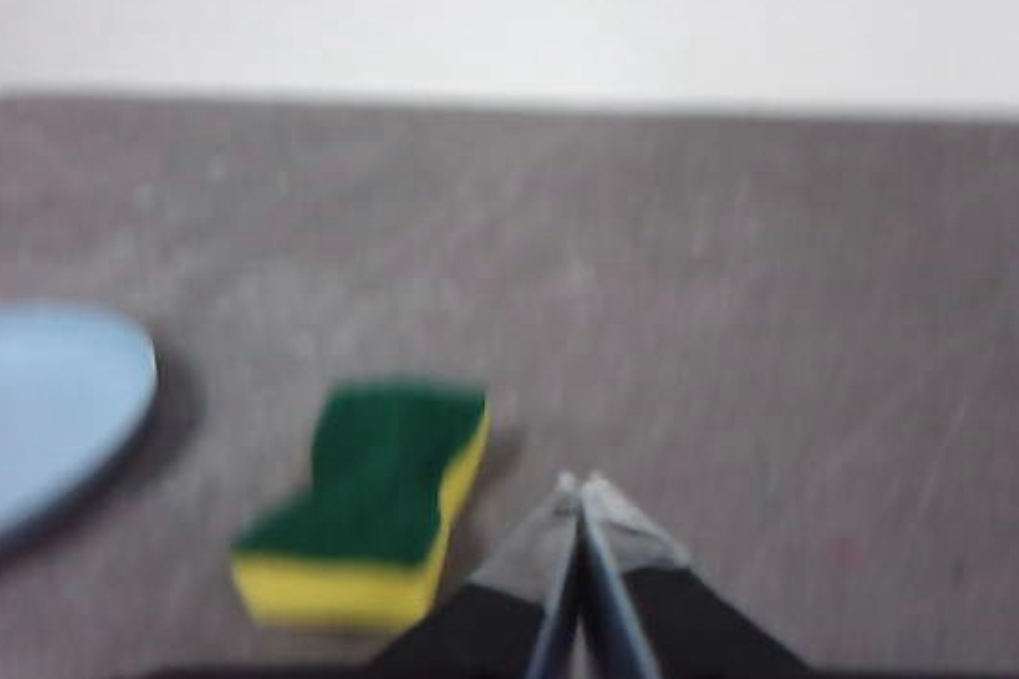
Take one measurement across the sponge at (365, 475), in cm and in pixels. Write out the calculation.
Actual span ≈ 9.9 cm
Opposite edges: (315, 624), (398, 380)
Span in the image = √((398 - 315)² + (624 - 380)²) = 258 px
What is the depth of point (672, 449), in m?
0.365
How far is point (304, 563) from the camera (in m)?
0.272
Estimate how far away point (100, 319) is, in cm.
43.9
